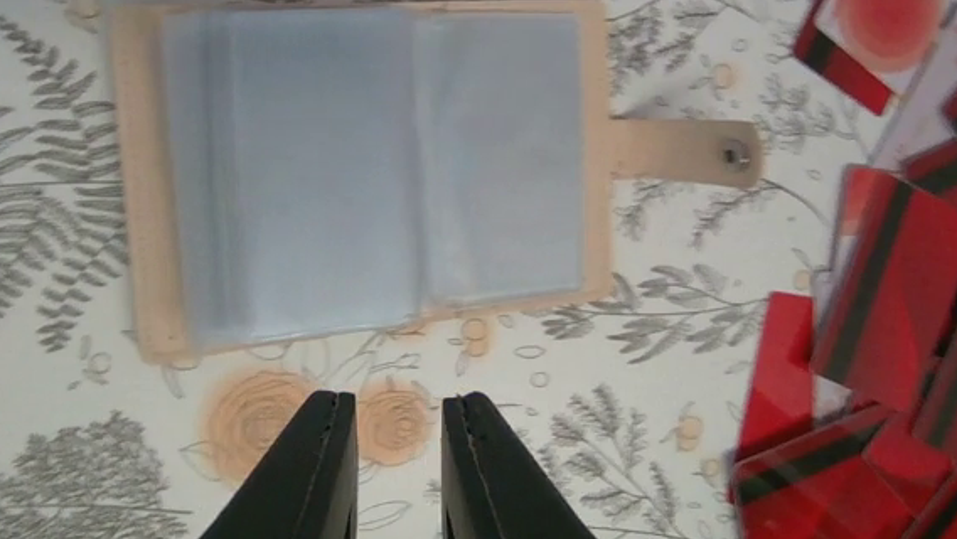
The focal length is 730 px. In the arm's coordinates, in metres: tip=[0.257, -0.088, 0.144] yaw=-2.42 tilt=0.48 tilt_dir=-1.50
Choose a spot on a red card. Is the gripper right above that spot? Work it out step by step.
Red card: pixel (919, 240)
Where the gripper would land: (275, 258)
Offset right in the picture ≈ 0.264 m
Offset up in the picture ≈ -0.011 m, after correcting for the viewing angle (in raw pixels, the point is above the landing spot)
Picture right, in the arm's axes = (cos(yaw), sin(yaw)) = (cos(-2.42), sin(-2.42)) = (-0.751, -0.661)
Picture up, in the arm's axes = (-sin(yaw), cos(yaw)) = (0.661, -0.751)
Move = offset right × picture right + offset up × picture up = 0.264 × (-0.751, -0.661) + (-0.011) × (0.661, -0.751) = (-0.206, -0.166) m
Target = tip + move = (0.257, -0.088) + (-0.206, -0.166) = (0.051, -0.254) m
Length of the move = √((-0.206)² + (-0.166)²) = 0.265 m
Lined up (within 0.02 m)? 0.265 ≥ 0.02, so no
